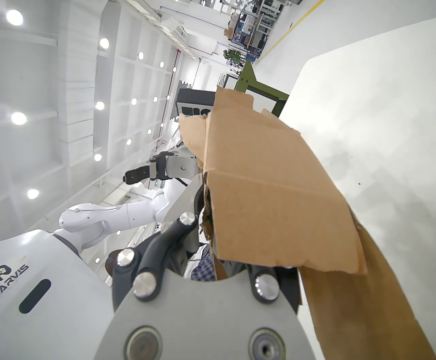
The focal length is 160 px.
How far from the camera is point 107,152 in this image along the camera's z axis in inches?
183.09

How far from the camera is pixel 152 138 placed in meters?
6.619

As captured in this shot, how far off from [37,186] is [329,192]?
16.680ft

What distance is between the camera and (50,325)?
26.6cm

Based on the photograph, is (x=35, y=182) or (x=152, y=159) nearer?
(x=152, y=159)

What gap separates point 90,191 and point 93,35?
3953mm

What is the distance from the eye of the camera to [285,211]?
0.219 ft

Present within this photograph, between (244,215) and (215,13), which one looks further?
(215,13)

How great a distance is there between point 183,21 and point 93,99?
10.363 ft

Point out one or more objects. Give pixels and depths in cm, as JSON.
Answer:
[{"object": "cardboard", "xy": [273, 191], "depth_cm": 7.0}]

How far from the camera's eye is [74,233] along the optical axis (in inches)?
18.01

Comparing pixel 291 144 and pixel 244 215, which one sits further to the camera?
pixel 291 144

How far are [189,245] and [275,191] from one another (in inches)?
2.01

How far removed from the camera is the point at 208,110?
23.8 centimetres

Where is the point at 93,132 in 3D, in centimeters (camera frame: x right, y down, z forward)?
(-331.3, -110.5, 435.0)

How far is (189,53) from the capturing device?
580.0 cm

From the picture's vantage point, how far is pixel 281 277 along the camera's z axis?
6.3cm

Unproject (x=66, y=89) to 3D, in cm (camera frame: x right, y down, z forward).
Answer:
(-319.5, -181.0, 325.9)
